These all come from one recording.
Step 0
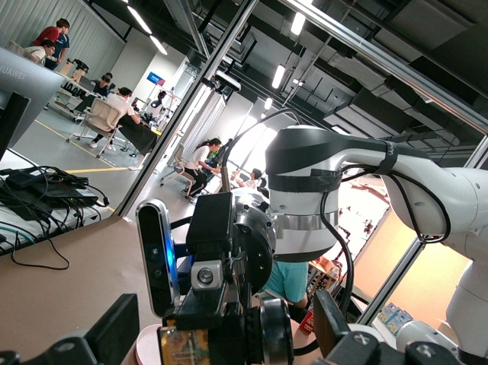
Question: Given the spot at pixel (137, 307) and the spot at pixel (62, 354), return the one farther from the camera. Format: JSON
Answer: {"value": "spot at pixel (137, 307)"}

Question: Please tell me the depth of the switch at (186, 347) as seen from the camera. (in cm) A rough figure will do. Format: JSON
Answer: {"value_cm": 16}

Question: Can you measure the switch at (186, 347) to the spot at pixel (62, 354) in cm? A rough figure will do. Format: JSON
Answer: {"value_cm": 7}

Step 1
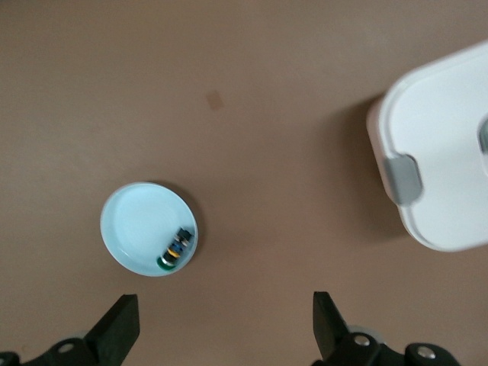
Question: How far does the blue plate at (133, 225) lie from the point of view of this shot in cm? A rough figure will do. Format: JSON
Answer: {"value_cm": 57}

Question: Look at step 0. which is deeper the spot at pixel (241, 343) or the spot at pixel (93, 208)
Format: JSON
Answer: {"value": "spot at pixel (93, 208)"}

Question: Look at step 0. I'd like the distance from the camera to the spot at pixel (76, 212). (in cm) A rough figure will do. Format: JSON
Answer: {"value_cm": 108}

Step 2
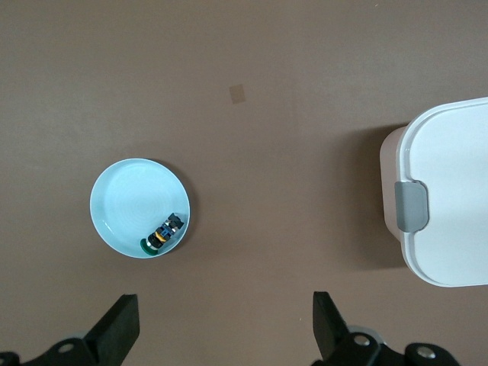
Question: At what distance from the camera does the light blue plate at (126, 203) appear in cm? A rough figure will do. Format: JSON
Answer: {"value_cm": 55}

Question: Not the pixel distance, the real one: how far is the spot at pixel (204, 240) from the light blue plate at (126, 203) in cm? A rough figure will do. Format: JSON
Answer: {"value_cm": 16}

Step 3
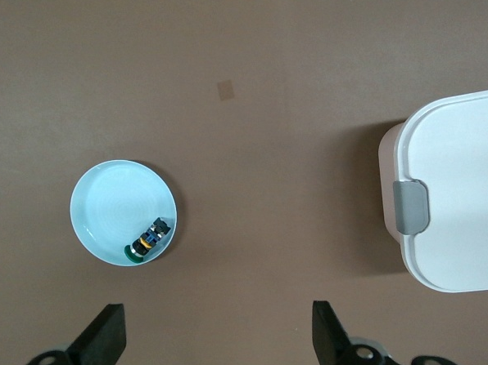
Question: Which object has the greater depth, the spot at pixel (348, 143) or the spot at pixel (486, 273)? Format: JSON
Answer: {"value": "spot at pixel (348, 143)"}

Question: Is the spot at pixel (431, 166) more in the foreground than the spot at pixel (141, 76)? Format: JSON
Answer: {"value": true}

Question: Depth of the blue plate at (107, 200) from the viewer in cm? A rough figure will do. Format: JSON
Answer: {"value_cm": 54}

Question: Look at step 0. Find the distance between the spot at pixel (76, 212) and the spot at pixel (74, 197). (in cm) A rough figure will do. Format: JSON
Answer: {"value_cm": 7}

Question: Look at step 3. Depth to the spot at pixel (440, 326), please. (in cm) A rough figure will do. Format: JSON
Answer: {"value_cm": 55}

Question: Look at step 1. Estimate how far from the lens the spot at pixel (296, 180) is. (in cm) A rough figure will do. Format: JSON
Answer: {"value_cm": 53}

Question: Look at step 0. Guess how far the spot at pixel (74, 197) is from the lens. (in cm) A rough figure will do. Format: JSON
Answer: {"value_cm": 111}

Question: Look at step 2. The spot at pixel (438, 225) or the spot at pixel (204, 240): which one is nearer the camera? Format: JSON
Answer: {"value": "spot at pixel (438, 225)"}

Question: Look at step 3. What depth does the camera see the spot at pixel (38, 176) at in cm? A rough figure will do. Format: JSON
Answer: {"value_cm": 55}

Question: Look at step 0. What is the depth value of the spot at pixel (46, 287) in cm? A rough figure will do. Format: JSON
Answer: {"value_cm": 68}

